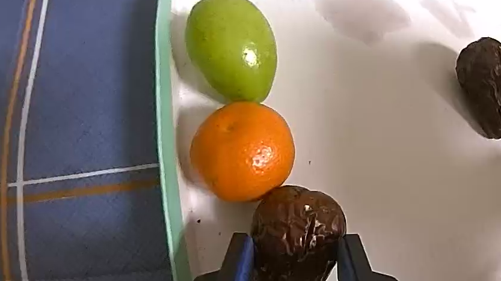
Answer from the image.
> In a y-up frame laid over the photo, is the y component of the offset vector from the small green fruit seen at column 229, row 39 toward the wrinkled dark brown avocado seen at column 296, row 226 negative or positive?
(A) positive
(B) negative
(B) negative
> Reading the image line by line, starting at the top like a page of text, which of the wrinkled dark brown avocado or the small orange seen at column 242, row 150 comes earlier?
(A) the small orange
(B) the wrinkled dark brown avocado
(A) the small orange
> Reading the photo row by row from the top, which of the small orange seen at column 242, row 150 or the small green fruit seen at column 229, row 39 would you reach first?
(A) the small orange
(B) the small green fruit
(B) the small green fruit
